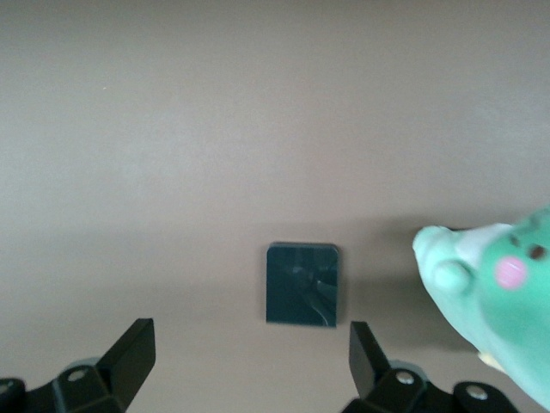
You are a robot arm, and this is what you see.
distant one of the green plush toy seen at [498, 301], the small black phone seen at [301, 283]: the small black phone
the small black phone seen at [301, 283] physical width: 7.4 centimeters
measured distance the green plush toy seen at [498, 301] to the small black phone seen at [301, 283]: 18.8 centimeters
